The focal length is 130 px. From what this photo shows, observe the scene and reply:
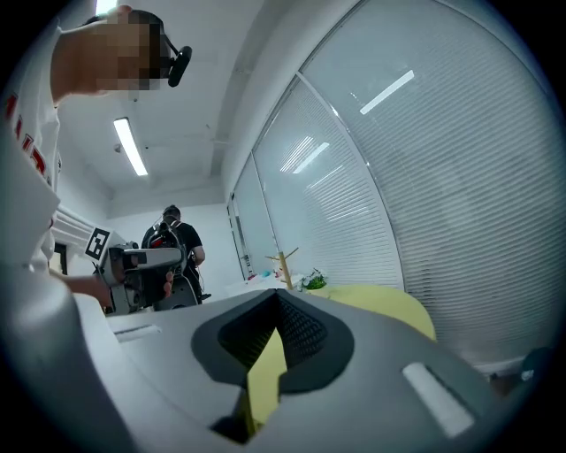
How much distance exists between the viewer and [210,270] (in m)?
2.838

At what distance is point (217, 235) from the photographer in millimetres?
3159

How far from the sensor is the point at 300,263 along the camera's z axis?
3.911 feet

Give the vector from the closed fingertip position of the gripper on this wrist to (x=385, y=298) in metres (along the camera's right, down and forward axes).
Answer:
(0.462, 0.276, 0.343)

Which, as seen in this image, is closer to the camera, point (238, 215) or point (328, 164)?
point (328, 164)

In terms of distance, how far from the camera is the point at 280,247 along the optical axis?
143.6 cm

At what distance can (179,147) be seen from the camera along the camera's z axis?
215.6 cm

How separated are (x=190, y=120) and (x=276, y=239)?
2.523 metres

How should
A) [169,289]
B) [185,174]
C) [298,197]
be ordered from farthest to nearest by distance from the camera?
1. [185,174]
2. [298,197]
3. [169,289]

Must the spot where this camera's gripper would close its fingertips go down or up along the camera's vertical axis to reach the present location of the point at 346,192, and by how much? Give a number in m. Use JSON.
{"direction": "up", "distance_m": 0.239}

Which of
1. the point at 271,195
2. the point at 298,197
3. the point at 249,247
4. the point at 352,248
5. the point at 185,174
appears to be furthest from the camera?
the point at 185,174

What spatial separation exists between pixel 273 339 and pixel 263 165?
1578 millimetres

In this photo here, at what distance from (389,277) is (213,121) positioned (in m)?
3.059

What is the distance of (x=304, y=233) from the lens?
109.3 centimetres

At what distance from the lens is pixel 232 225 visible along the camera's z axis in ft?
10.678

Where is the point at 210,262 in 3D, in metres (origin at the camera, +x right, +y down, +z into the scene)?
(-1.684, 0.925, 2.893)

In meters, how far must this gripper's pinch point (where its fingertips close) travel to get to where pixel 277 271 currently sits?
1.079

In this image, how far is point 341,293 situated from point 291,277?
1.864 ft

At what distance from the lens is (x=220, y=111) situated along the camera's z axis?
1741mm

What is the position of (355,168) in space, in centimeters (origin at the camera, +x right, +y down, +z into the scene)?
(41.6, -30.8, 66.2)

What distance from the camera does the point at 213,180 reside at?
345.8cm

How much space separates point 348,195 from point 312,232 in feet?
1.308

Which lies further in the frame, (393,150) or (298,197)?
(298,197)

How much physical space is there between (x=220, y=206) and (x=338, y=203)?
10.729 ft

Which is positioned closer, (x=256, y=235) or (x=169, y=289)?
(x=169, y=289)

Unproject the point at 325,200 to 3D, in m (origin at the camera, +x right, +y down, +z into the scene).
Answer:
(0.305, -0.157, 0.871)

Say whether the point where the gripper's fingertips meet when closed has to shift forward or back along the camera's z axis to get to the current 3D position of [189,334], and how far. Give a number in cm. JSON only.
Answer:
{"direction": "back", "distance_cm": 6.0}
